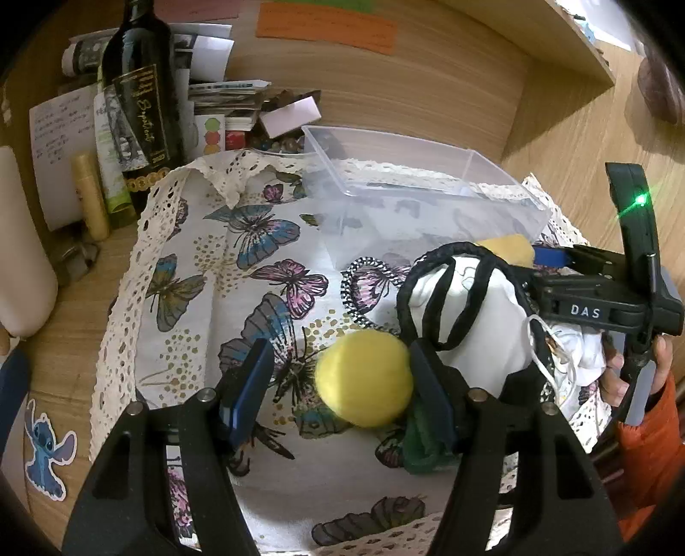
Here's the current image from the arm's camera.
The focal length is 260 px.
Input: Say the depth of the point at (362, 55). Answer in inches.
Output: 11.4 in
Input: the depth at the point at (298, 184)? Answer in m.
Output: 0.294 m
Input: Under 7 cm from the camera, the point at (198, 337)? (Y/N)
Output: N
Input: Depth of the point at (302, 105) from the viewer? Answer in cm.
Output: 27.4 cm
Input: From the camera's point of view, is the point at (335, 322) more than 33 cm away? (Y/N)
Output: N
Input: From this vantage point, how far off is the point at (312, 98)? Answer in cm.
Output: 27.4 cm
